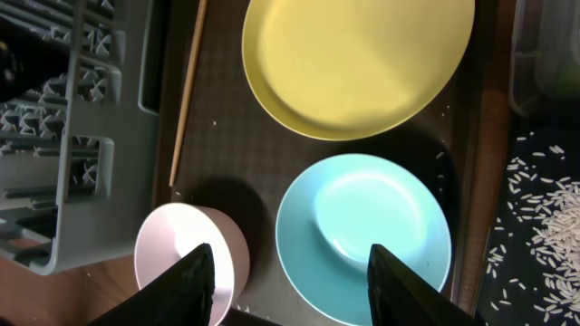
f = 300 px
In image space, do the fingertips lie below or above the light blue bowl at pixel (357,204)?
Below.
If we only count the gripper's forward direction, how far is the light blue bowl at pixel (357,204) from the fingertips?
Approximately 5 inches.
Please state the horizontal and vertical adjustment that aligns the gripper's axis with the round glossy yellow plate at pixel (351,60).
Right 2 inches and up 2 inches.
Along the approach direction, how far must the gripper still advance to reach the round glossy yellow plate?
Approximately 8 inches.
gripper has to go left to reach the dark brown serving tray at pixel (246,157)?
Yes.
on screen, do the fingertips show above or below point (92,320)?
Above.
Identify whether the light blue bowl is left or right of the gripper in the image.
Right.
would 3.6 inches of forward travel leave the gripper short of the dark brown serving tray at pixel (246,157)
Yes.
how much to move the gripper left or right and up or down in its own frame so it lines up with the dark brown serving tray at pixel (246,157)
Left 2 inches and down 2 inches.
